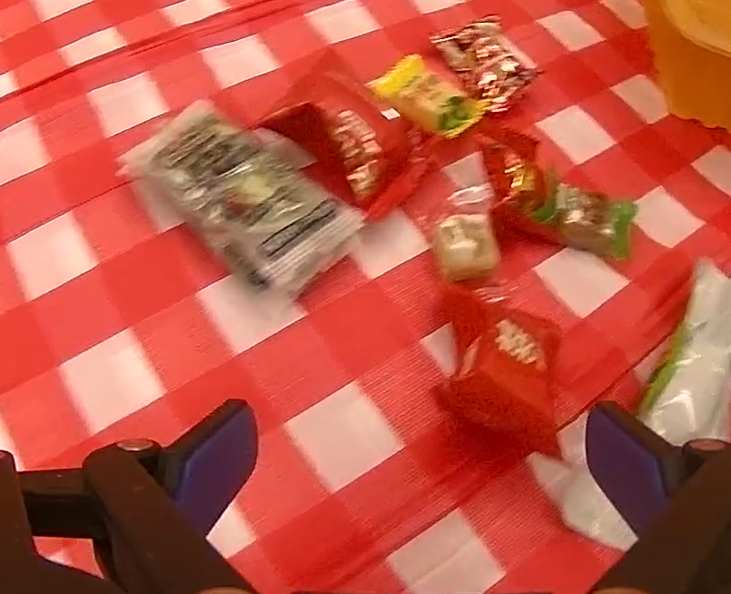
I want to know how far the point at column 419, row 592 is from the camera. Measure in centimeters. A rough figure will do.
About 19 centimeters.

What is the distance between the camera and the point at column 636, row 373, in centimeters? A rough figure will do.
About 23 centimeters.

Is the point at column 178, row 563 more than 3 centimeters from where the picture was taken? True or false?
True.

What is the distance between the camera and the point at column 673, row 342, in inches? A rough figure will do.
About 9 inches.

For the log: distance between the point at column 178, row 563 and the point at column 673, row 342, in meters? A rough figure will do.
About 0.22 meters.

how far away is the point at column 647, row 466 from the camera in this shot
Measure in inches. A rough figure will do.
About 4 inches.

